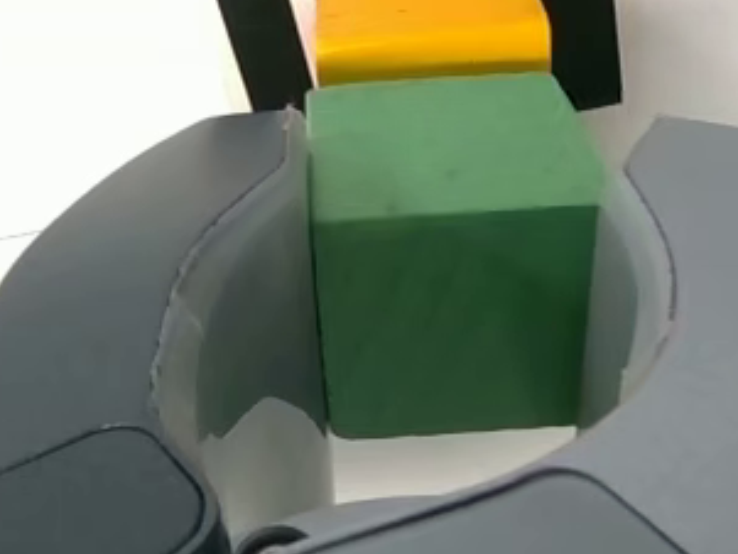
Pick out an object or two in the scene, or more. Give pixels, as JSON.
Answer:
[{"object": "green cube", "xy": [452, 253]}, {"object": "yellow cube", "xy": [427, 18]}]

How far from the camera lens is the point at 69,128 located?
25.9 centimetres

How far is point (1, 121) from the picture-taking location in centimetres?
25.7

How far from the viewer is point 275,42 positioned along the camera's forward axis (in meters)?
0.245

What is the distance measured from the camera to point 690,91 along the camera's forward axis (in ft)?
0.841

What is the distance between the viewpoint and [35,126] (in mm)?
258

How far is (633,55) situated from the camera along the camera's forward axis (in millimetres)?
249

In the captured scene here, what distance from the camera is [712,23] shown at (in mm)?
245

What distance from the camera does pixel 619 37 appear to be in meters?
0.247

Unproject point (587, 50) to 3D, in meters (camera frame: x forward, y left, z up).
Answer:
(0.248, -0.056, 0.059)
